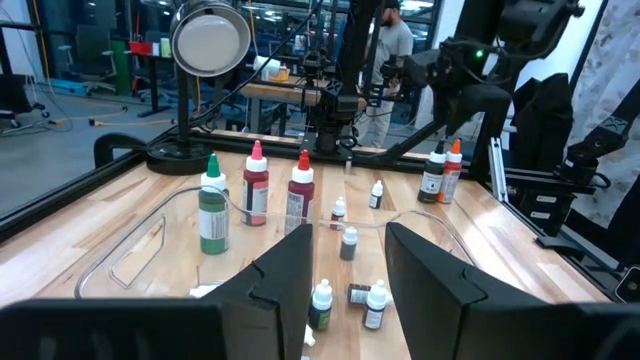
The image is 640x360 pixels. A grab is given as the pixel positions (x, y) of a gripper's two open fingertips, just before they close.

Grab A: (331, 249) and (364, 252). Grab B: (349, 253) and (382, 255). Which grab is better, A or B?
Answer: A

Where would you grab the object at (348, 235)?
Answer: [[328, 252], [366, 248]]

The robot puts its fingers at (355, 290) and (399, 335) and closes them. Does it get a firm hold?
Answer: Yes

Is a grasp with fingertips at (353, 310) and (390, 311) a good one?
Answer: Yes

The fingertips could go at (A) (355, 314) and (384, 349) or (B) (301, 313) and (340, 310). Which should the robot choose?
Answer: B

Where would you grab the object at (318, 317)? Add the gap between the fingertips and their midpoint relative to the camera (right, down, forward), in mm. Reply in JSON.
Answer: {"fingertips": [[302, 309], [341, 316]], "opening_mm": 38, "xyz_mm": [-1, 123, 307]}

